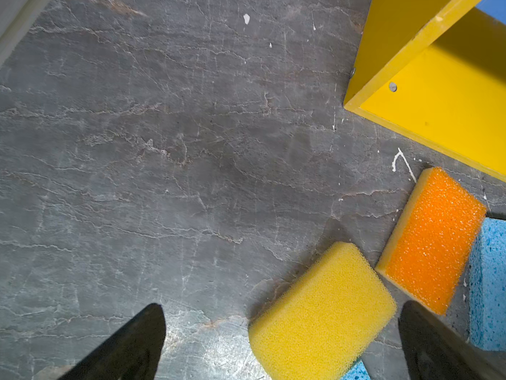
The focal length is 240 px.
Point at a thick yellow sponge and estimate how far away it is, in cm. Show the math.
Position in the image: (323, 321)
Endpoints: (271, 377), (376, 274)
Size in the image = √((376 - 271)² + (377 - 274)²) = 147 px
Real size ≈ 11.1 cm
Distance from the camera = focal length · real size / size in the image = 240 · 11.1 / 147 = 18.1 cm
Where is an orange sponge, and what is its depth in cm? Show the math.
Position in the image: (425, 255)
Endpoints: (408, 294), (461, 186)
Size in the image = √((461 - 408)² + (294 - 186)²) = 120 px
Real size ≈ 11.5 cm
Distance from the camera = focal length · real size / size in the image = 240 · 11.5 / 120 = 23.0 cm
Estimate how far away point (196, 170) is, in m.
0.215
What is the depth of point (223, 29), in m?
0.238
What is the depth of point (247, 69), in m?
0.238
